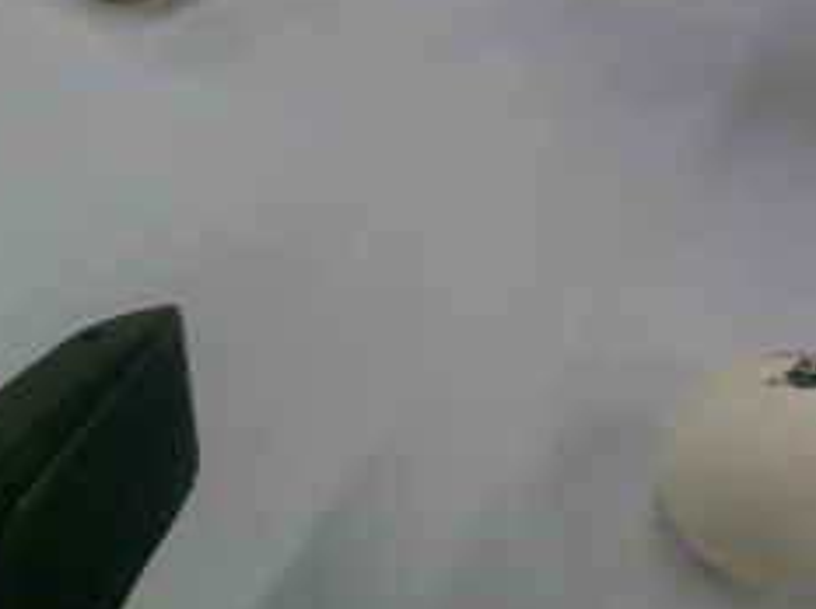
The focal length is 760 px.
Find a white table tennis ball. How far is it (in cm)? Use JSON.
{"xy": [782, 488], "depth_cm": 11.5}
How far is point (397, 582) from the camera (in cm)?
13.0
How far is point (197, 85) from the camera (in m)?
0.223
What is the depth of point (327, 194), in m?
0.197
